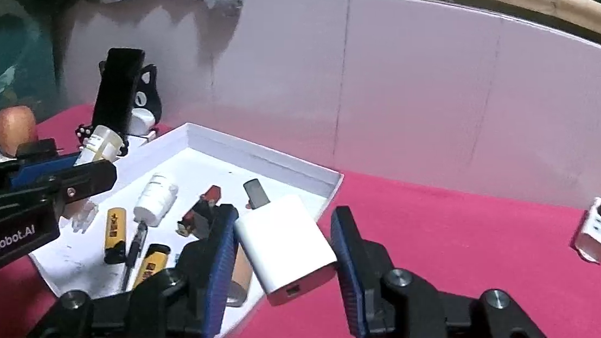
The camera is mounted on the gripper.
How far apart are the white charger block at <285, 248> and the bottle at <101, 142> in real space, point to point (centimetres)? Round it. The Euclidean distance from the white charger block at <285, 248> to the bottle at <101, 142> measures 14 centimetres.
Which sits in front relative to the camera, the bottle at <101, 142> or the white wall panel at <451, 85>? Between the bottle at <101, 142> and the white wall panel at <451, 85>, the one more in the foreground is the bottle.
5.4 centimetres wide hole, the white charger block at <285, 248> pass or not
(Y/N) Y.
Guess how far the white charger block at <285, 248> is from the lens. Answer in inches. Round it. The white charger block at <285, 248> has a depth from the camera of 4 inches.
